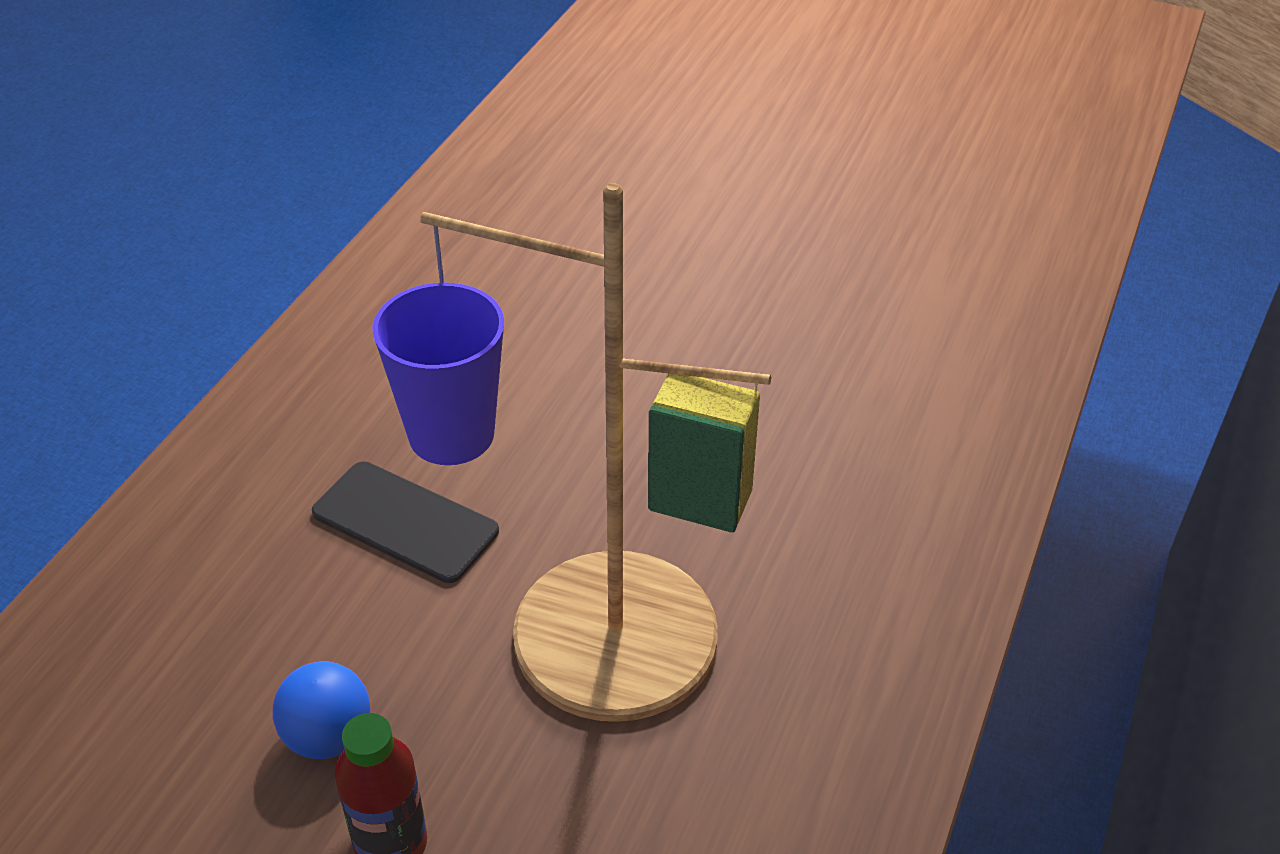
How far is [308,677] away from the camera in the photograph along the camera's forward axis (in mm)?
992

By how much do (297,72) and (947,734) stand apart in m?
2.809

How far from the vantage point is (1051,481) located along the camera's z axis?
47.98 inches

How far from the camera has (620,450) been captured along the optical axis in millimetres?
951

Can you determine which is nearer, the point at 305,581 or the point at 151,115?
the point at 305,581

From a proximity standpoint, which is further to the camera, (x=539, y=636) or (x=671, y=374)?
(x=539, y=636)

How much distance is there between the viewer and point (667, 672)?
1060mm

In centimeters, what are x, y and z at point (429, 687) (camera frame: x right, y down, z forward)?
(-15.5, 19.1, 106.6)

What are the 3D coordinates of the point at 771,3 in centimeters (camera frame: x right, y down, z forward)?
(16.2, -52.2, 178.8)

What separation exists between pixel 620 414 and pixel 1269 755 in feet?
1.828

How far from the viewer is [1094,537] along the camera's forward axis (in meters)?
2.419

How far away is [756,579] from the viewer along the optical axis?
1.141 metres

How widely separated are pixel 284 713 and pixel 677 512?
0.307 metres

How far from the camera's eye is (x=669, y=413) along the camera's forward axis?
0.864 meters

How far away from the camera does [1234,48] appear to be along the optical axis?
3.221 m

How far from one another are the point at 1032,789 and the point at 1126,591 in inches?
16.74

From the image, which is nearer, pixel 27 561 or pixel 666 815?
pixel 666 815

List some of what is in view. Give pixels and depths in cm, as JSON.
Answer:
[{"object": "sponge", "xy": [702, 450], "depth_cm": 87.3}, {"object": "bottle", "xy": [379, 789], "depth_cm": 89.5}]
